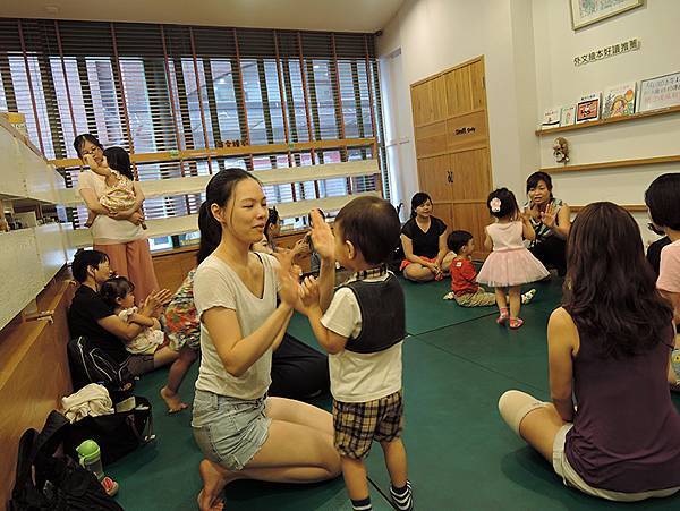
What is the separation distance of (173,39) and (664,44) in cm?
548

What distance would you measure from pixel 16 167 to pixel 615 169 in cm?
480

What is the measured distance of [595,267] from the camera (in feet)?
5.03

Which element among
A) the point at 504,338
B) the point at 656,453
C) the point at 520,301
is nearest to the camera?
the point at 656,453

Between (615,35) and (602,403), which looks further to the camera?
(615,35)

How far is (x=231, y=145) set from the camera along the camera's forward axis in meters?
6.57

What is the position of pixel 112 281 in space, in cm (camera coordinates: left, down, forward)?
(143, 16, 311)

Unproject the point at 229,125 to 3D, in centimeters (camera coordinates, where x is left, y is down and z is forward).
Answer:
(151, -178, 675)

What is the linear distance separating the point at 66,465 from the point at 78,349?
1411 millimetres

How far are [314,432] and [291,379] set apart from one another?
713 mm

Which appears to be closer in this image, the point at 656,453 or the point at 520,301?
the point at 656,453

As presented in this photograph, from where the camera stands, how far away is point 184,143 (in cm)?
650

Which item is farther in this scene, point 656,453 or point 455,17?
point 455,17

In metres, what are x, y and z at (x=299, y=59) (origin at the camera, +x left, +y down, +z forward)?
(0.58, -2.83, 7.12)

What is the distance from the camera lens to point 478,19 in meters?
5.61

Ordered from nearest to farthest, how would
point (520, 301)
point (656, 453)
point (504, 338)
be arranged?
point (656, 453) → point (504, 338) → point (520, 301)

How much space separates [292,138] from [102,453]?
218 inches

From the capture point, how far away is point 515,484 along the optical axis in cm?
183

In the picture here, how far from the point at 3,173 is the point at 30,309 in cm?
72

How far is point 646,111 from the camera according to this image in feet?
14.1

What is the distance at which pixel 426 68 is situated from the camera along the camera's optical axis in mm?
6602

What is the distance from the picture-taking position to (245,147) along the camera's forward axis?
6.42 meters

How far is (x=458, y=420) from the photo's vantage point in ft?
7.66
